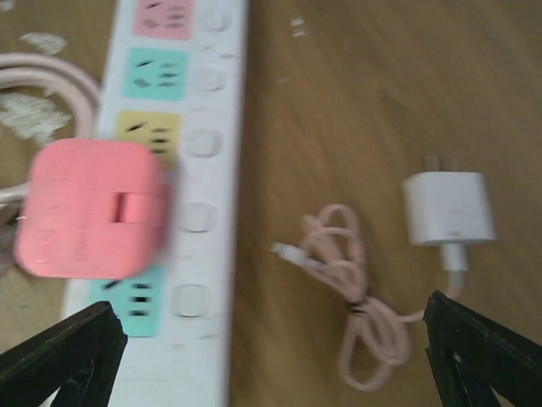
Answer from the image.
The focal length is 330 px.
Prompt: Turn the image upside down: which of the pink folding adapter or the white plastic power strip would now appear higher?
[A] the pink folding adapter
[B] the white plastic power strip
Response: [A] the pink folding adapter

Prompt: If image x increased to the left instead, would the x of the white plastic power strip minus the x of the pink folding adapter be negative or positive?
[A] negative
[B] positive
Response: [A] negative

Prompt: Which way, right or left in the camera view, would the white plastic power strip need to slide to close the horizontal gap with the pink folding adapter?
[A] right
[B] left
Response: [B] left

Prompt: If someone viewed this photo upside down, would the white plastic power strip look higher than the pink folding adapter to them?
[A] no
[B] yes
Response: [A] no

